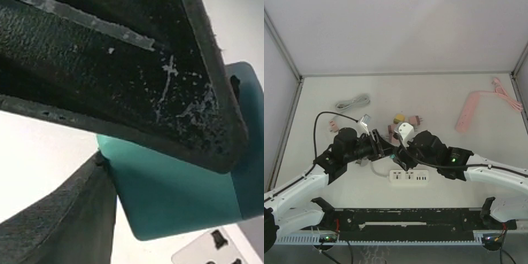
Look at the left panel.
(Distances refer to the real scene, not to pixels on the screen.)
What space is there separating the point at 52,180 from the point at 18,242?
0.241 metres

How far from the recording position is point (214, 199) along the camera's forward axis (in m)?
0.134

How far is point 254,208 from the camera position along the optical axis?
0.438ft

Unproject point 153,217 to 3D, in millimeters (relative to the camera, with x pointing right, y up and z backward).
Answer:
(6, -24, -139)

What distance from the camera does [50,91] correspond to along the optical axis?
0.366 ft

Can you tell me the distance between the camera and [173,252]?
0.277 metres

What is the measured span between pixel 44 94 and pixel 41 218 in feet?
0.089

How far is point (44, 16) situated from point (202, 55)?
0.034 metres

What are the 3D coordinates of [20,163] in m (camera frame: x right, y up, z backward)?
(-0.070, -0.020, -0.331)

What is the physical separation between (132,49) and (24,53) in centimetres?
2.3

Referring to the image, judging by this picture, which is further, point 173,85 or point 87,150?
point 87,150

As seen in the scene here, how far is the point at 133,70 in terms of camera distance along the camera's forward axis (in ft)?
0.361

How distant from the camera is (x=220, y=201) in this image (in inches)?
5.27

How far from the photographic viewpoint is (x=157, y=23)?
4.13 inches

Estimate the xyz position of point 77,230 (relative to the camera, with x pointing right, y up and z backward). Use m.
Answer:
(-0.010, -0.019, -0.102)

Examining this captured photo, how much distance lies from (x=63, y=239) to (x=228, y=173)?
5.4 centimetres

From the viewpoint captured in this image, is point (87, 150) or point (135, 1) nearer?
point (135, 1)

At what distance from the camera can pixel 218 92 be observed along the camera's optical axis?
0.112 metres

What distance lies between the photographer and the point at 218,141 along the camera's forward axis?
0.118 meters

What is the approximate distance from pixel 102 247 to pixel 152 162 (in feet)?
0.082
